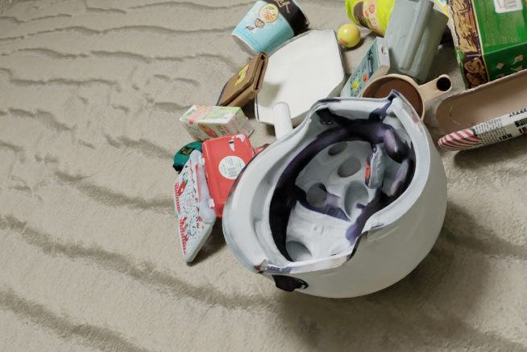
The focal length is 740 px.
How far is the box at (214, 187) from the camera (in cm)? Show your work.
Edge pixels: (248, 137), (182, 258)
Actual size ~ 19.6 cm
Size in the image = sqrt((248 - 182)**2 + (258 - 137)**2) = 138 px
Distance = focal length * actual size / size in the image = 740 * 19.6 / 138 = 105.1 cm
